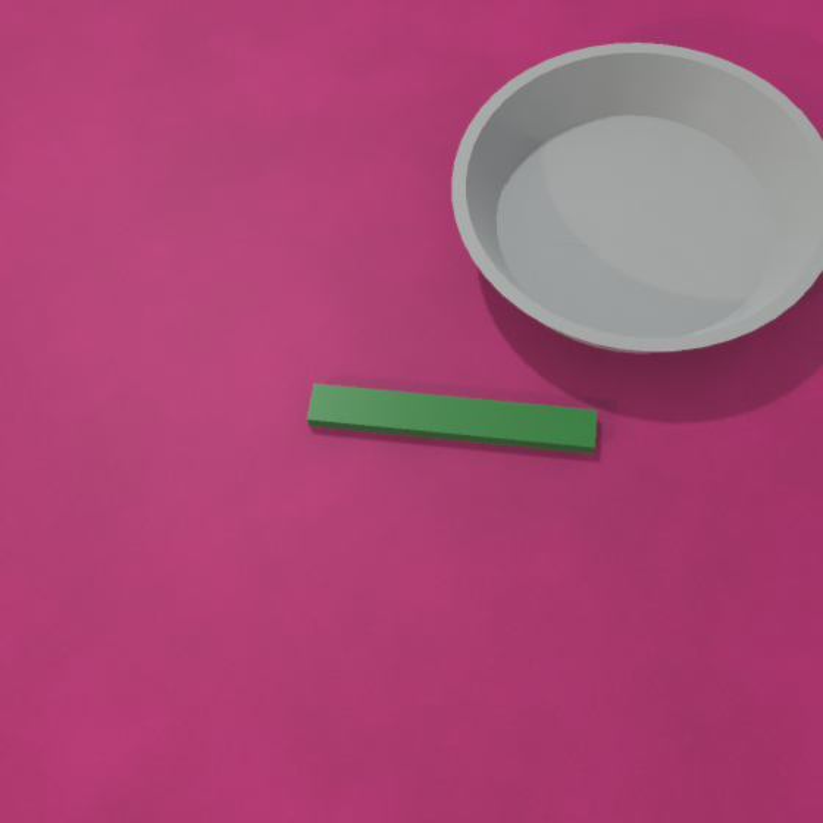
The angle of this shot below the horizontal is 64 deg.
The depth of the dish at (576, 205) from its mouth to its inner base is 1.7 centimeters.
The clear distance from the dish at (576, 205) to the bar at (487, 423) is 1.7 centimeters.
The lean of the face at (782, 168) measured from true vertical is 28 deg.
